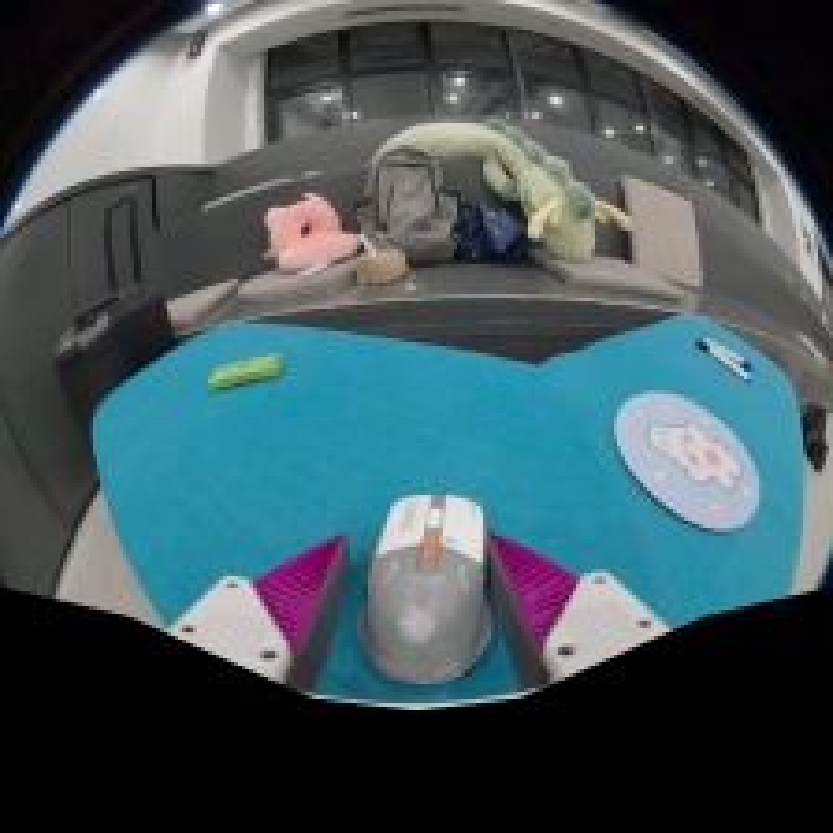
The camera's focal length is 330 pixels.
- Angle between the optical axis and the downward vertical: 54°
